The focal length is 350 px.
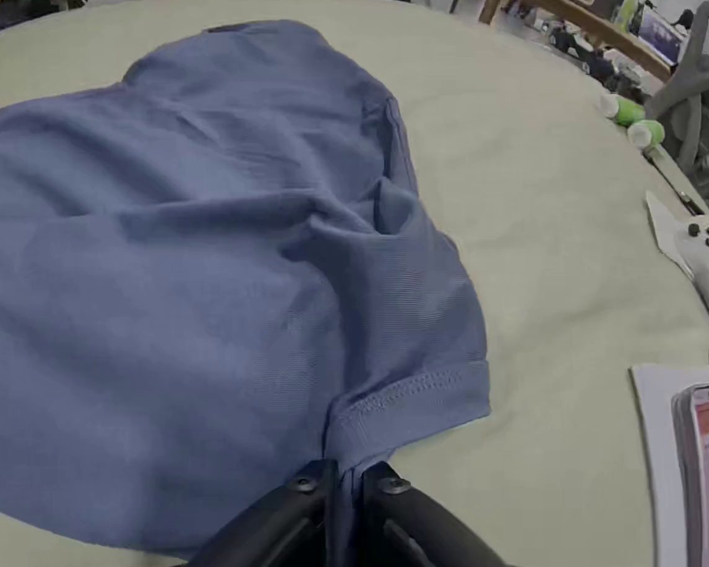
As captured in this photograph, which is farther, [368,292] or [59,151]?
[59,151]

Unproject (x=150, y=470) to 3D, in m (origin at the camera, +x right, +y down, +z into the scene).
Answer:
(-0.066, 0.059, 0.090)

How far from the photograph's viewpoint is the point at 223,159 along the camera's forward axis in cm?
16.4

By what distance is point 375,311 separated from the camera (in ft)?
0.401

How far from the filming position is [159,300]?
117mm

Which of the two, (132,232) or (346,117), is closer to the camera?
(132,232)

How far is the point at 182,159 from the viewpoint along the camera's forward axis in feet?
0.512

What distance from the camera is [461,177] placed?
214 millimetres

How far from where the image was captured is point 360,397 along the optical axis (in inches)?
4.34

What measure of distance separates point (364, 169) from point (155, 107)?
0.451ft

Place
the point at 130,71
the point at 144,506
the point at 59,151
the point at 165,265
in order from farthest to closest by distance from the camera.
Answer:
the point at 130,71 > the point at 59,151 > the point at 165,265 > the point at 144,506

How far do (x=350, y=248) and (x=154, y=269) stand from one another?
7.7 cm

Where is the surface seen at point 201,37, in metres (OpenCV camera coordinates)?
(-0.127, -0.212, 0.235)

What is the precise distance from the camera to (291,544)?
2.44 inches

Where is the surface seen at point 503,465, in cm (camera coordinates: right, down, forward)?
(5.9, 7.0, 11.6)

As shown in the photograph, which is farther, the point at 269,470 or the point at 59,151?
the point at 59,151

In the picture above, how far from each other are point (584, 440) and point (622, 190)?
0.273 m

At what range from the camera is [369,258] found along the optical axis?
0.128 meters

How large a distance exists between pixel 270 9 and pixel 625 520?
68.9 cm

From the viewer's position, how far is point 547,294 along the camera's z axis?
0.170 meters

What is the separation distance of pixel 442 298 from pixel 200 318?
89 millimetres

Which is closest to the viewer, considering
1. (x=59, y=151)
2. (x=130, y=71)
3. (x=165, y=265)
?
(x=165, y=265)

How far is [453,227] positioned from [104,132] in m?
0.204
